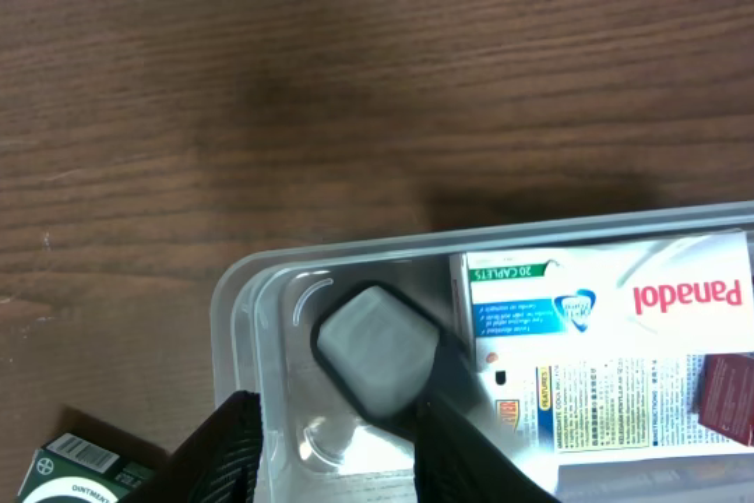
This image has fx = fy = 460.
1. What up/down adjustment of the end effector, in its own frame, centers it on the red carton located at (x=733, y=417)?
3.0 inches down
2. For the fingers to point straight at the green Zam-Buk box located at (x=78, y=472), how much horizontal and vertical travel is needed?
4.6 inches left / 4.6 inches down
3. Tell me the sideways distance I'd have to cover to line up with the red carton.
7.0 inches right
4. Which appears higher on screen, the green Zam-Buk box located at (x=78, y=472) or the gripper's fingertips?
the gripper's fingertips
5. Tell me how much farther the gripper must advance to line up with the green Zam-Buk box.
2.9 inches
